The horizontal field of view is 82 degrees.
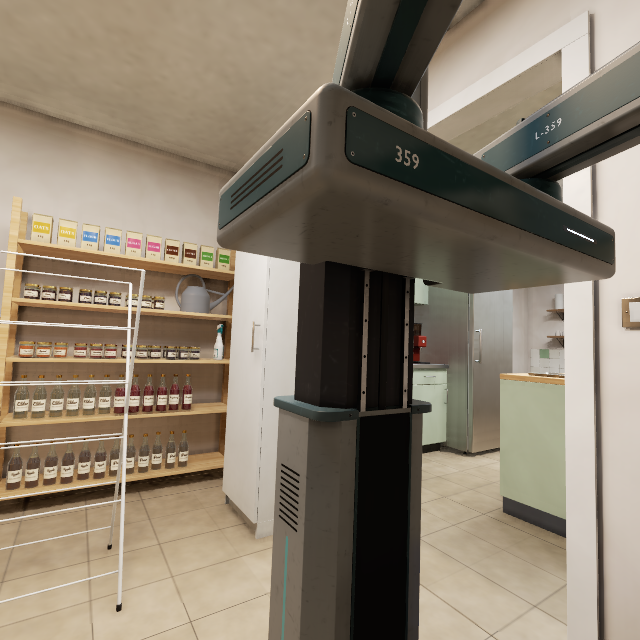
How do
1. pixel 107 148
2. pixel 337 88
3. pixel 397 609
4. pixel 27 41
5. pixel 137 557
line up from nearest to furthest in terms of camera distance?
1. pixel 337 88
2. pixel 397 609
3. pixel 137 557
4. pixel 27 41
5. pixel 107 148

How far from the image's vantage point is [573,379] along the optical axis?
1155 mm

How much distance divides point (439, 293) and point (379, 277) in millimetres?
3588

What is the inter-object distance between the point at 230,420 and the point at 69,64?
220.3cm

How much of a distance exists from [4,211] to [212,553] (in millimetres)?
2417

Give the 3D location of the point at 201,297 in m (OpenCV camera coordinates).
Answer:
(-0.881, -0.167, 2.730)

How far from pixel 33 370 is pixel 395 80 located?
2.841m

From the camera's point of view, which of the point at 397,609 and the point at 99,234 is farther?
the point at 99,234

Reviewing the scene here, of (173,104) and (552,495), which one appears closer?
(552,495)

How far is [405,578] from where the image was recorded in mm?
641

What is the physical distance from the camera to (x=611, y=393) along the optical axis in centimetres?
108.8

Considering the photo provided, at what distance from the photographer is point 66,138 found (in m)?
2.534

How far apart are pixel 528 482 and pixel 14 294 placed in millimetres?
3395

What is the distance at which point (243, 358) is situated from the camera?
218.3 centimetres

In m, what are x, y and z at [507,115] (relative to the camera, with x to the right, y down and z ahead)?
(1.174, -1.281, 2.299)

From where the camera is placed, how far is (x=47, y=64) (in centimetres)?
202.1

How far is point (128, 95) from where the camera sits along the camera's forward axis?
2251 millimetres

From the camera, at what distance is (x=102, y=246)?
2.627m

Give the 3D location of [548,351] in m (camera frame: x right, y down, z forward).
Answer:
(3.426, 0.472, 5.503)

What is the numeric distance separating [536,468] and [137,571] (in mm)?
2189

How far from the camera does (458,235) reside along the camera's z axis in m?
0.420

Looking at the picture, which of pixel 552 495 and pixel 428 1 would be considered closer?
pixel 428 1

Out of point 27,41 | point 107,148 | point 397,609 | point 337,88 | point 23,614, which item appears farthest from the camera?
point 107,148
